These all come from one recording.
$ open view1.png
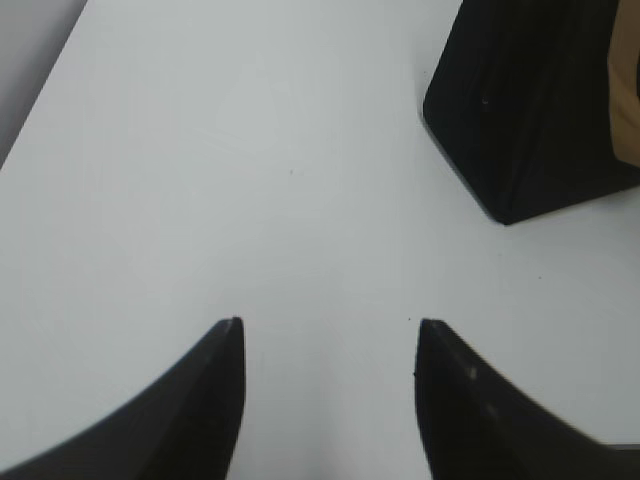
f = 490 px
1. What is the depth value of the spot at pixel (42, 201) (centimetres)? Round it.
43 cm
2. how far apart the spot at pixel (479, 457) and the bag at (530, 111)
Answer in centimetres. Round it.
30 cm
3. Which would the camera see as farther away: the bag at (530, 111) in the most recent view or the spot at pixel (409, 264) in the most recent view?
the spot at pixel (409, 264) in the most recent view
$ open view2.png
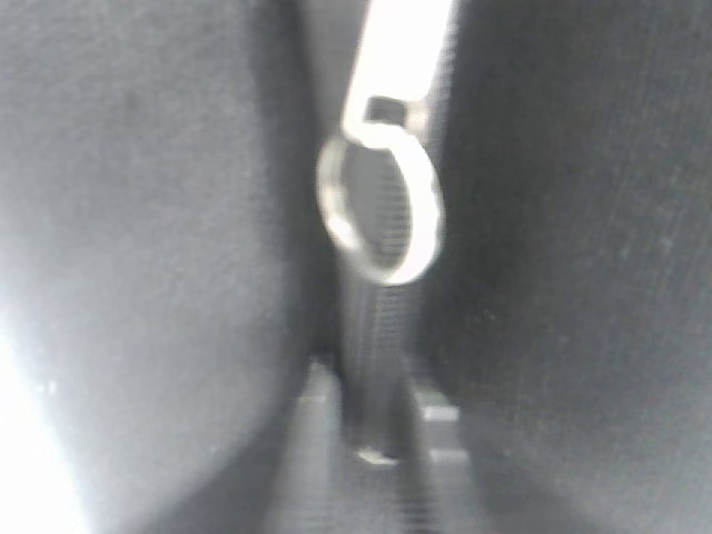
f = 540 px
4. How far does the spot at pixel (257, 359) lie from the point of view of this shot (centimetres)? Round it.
11 cm
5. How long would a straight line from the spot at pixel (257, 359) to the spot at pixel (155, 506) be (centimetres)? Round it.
4 cm
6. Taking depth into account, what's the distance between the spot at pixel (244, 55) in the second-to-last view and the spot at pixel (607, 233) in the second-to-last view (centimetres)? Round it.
41 cm
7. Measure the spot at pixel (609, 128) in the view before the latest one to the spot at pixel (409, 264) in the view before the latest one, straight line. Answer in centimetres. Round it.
17 cm
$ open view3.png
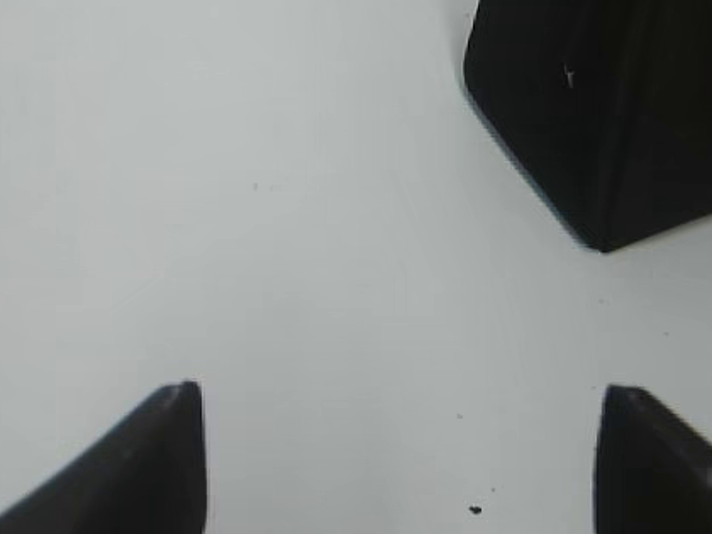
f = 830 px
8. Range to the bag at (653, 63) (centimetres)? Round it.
34 cm
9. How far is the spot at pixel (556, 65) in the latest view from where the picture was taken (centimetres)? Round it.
39 cm
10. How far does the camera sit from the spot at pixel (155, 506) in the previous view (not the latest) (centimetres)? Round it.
7 cm
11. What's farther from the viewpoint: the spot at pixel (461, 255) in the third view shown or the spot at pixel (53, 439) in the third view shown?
the spot at pixel (461, 255) in the third view shown
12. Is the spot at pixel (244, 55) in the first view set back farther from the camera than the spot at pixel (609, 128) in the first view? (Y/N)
Y
